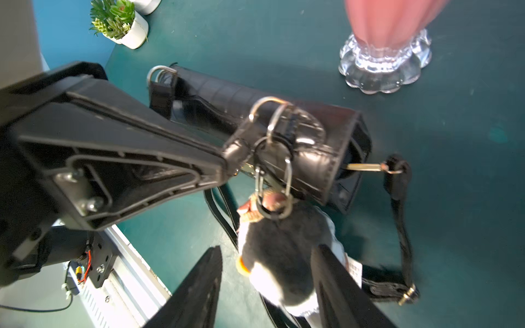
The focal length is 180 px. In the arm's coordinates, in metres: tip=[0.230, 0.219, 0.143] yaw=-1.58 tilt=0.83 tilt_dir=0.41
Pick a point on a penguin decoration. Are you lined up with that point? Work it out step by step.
Penguin decoration: pixel (281, 247)
Where the gripper would land, going straight down: (284, 257)
Offset right in the image ≈ -0.002 m
Offset up in the image ≈ 0.006 m
Image right, in the arm's axes = (cos(yaw), sin(yaw)) = (cos(-1.58), sin(-1.58)) = (-0.009, -1.000)
Image up, in the arm's axes = (-sin(yaw), cos(yaw)) = (1.000, -0.009)
Move = offset right × image right + offset up × image up = -0.002 × (-0.009, -1.000) + 0.006 × (1.000, -0.009) = (0.006, 0.002) m
Goal = tip + move = (0.230, 0.219) + (0.006, 0.002) = (0.236, 0.221) m
Length of the move = √(0.006² + 0.002²) = 0.006 m
Lined up (within 0.02 m)? 0.006 < 0.02, so yes
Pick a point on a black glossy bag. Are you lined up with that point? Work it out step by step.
Black glossy bag: pixel (227, 93)
Where the gripper would land, going straight down: (284, 257)
Offset right in the image ≈ -0.042 m
Offset up in the image ≈ 0.114 m
Image right, in the arm's axes = (cos(yaw), sin(yaw)) = (cos(-1.58), sin(-1.58)) = (-0.009, -1.000)
Image up, in the arm's axes = (-sin(yaw), cos(yaw)) = (1.000, -0.009)
Move = offset right × image right + offset up × image up = -0.042 × (-0.009, -1.000) + 0.114 × (1.000, -0.009) = (0.114, 0.041) m
Goal = tip + move = (0.230, 0.219) + (0.114, 0.041) = (0.344, 0.260) m
Length of the move = √(0.114² + 0.041²) = 0.121 m
Lined up (within 0.02 m)? 0.121 ≥ 0.02, so no
